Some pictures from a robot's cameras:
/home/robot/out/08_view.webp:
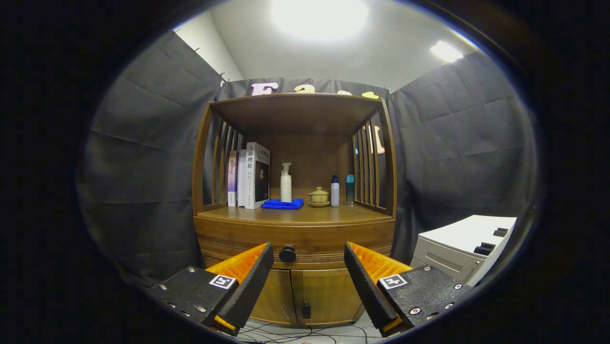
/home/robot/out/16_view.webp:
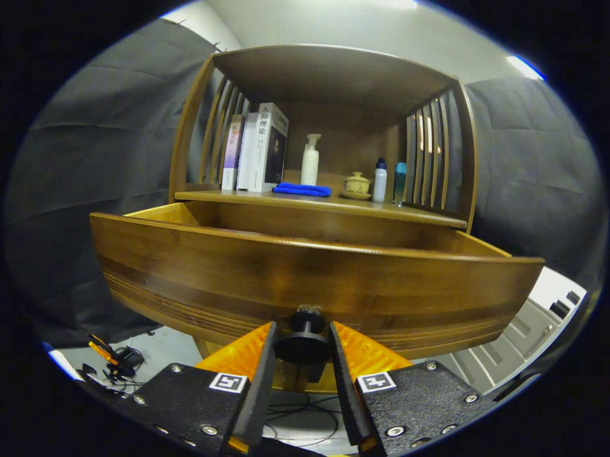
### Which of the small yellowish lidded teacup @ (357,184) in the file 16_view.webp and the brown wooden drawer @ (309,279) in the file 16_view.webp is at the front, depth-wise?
the brown wooden drawer

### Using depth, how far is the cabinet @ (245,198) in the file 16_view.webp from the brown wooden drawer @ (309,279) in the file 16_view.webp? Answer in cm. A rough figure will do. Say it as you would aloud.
twenty-one centimetres

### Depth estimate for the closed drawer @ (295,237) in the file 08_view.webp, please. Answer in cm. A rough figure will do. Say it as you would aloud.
thirty-three centimetres

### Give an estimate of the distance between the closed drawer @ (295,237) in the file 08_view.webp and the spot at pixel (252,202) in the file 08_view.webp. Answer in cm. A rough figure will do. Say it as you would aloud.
twenty-four centimetres

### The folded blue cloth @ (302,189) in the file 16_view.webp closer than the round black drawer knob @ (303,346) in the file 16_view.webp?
no

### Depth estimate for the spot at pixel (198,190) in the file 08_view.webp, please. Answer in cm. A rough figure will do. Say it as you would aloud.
thirty-five centimetres

